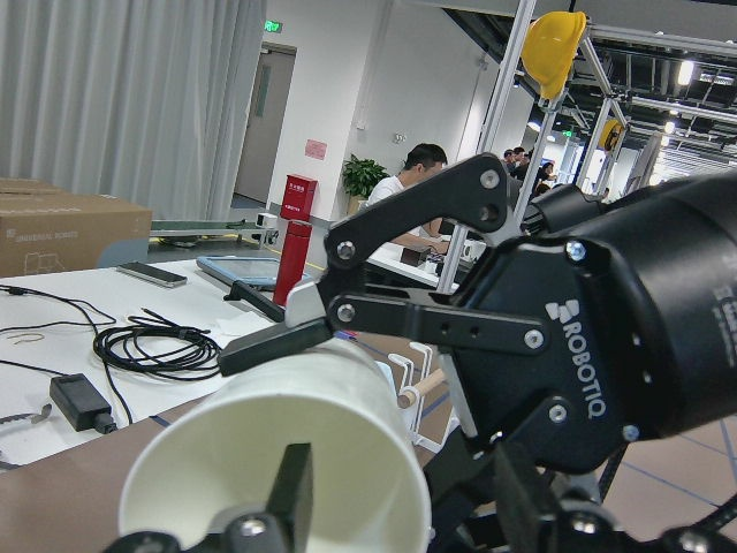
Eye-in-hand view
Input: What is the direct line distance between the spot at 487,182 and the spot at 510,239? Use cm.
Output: ~2.0 cm.
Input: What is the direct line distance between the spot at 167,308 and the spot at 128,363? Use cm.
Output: ~29.7 cm.
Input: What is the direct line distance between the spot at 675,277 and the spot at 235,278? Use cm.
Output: ~133.0 cm.
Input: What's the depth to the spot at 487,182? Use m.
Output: ~0.162 m.
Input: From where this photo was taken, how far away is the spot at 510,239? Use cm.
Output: ~16.8 cm.
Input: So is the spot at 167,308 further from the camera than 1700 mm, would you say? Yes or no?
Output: No.
